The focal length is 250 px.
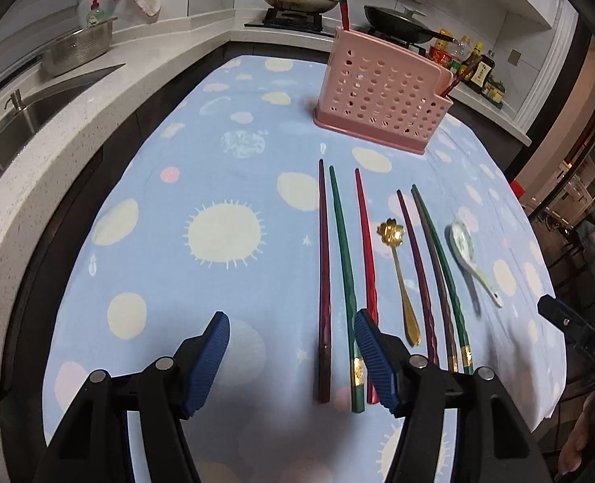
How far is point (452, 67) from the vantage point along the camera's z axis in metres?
0.828

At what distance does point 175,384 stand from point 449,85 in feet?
1.459

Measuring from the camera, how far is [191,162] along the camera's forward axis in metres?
0.231

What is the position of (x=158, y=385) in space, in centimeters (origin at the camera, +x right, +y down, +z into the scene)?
(-4.4, 4.5, 5.9)

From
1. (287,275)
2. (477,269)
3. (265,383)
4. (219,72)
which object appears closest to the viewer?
(265,383)

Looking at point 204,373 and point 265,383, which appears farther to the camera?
point 265,383

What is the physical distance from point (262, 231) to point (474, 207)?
1.018ft

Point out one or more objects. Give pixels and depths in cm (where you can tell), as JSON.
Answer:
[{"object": "sink", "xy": [28, 112]}, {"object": "blue spotted cloth", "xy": [218, 180], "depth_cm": 22.4}, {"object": "metal colander", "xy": [76, 48]}, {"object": "pink perforated holder", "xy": [382, 95], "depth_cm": 26.9}, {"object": "gold flower spoon", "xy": [401, 277], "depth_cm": 20.4}]

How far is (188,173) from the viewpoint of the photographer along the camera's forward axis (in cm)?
22.2

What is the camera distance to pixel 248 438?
0.115 m

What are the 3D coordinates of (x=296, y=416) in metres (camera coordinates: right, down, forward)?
(0.000, 0.111, 0.129)

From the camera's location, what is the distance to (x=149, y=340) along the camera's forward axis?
0.136 m

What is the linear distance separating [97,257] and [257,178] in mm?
167

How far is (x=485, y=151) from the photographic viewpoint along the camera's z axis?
0.468m

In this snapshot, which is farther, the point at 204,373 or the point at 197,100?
the point at 197,100

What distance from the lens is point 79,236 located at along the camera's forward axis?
186mm

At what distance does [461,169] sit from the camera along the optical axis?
35.3 centimetres

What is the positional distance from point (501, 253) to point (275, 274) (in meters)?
0.310
